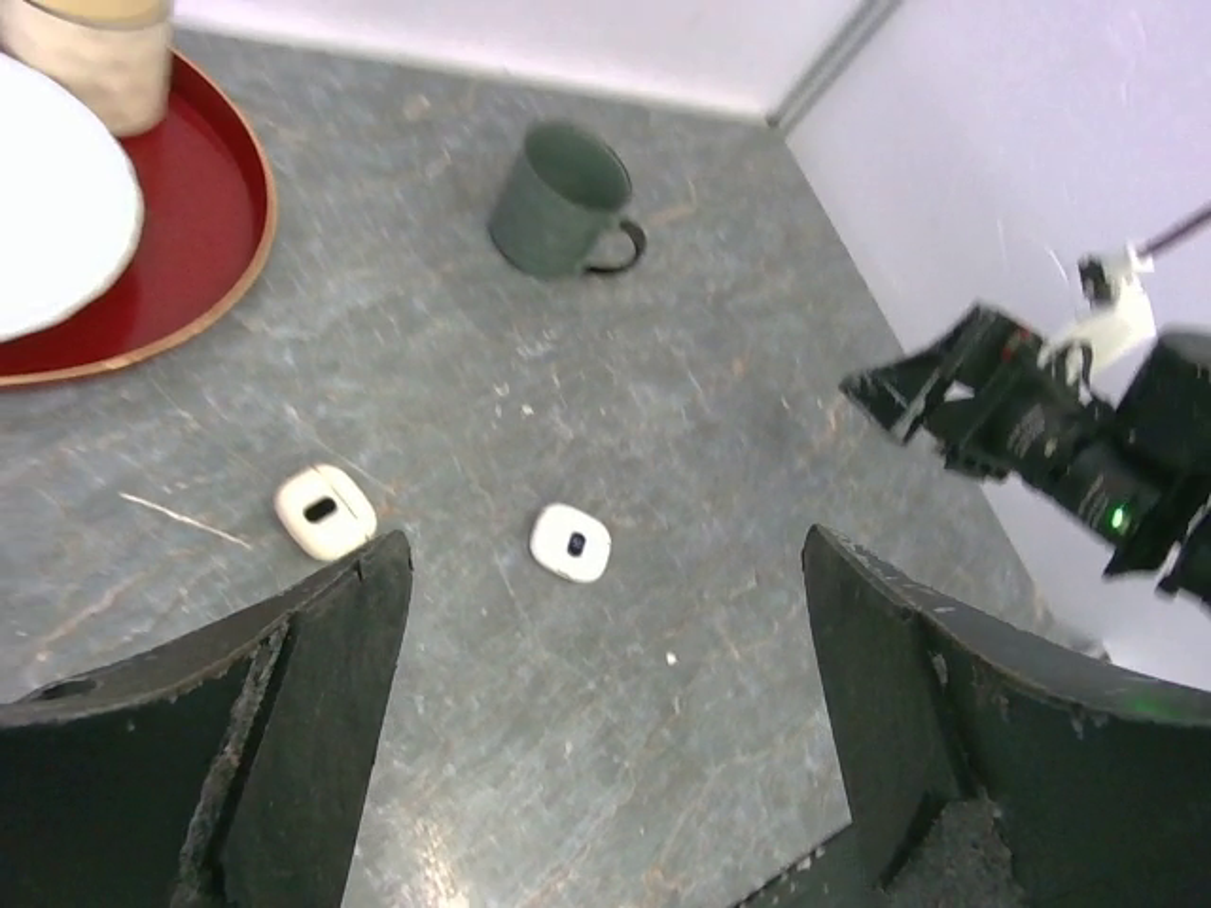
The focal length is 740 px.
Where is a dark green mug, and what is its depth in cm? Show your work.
Position in the image: (553, 235)
Edges: (506, 179), (646, 241)
Span in pixels = √((646 − 506)² + (241 − 179)²) = 153 px
Real span ≈ 11.5 cm
Distance = focal length × real span / span in pixels = 740 × 11.5 / 153 = 55.6 cm
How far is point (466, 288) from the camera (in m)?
0.565
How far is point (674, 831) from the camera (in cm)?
45.4
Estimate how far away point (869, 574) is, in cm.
12.0
